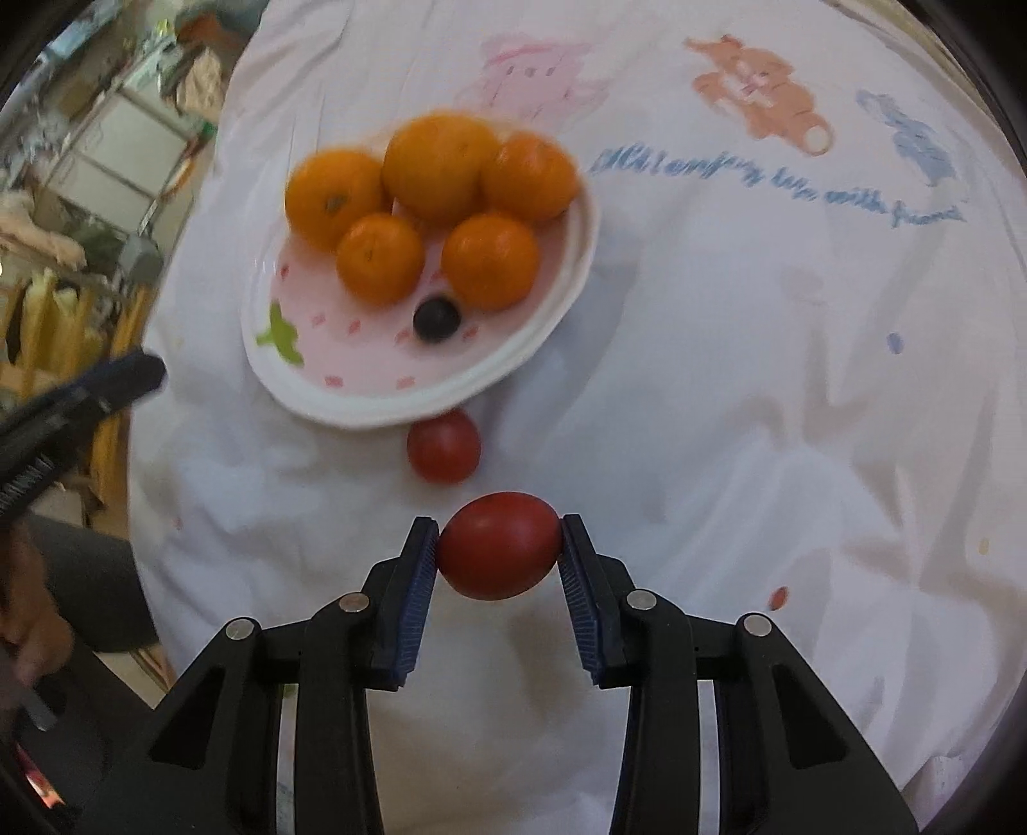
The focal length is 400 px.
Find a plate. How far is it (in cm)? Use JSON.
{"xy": [347, 363], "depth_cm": 18.9}
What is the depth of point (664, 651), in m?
0.060
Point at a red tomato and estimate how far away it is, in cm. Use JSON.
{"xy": [504, 540], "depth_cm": 10.5}
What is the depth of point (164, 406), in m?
0.208
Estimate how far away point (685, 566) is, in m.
0.130
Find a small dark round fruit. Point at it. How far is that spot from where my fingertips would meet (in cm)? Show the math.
Where the fingertips would meet: at (501, 536), depth ≈ 12.9 cm
Small dark round fruit: at (436, 317), depth ≈ 17.3 cm
Ahead = object depth - fingertip depth = 17.3 - 12.9 = 4.4 cm
Right of the fingertips ≈ -2.9 cm
Down from the fingertips ≈ -8.6 cm
Distance = √(ahead² + right² + down²) = √(4.4² + (-2.9)² + (-8.6)²) = 10.1 cm
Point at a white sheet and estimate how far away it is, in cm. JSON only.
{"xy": [778, 390], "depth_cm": 13.2}
